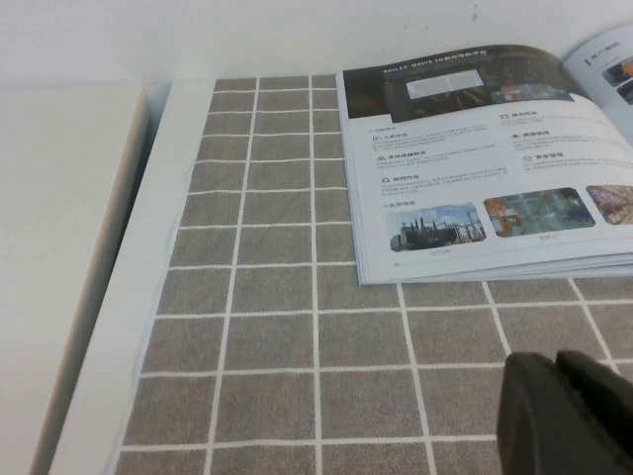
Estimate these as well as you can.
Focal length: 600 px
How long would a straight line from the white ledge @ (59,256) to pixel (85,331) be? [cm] about 6.7 centimeters
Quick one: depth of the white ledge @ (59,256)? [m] about 0.383 meters
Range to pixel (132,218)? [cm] about 41.0 centimeters
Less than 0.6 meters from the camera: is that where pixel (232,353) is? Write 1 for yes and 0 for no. 1
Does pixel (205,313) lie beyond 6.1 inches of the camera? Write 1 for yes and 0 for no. 1
